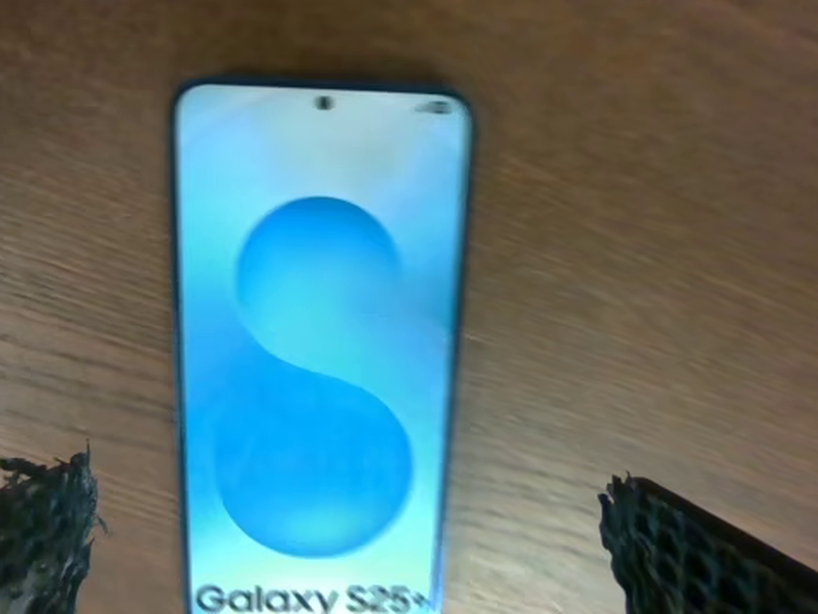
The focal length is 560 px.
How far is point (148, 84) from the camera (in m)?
0.145
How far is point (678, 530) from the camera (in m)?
0.080
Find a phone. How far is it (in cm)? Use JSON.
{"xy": [323, 167], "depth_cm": 14.4}
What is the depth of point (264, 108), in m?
0.141
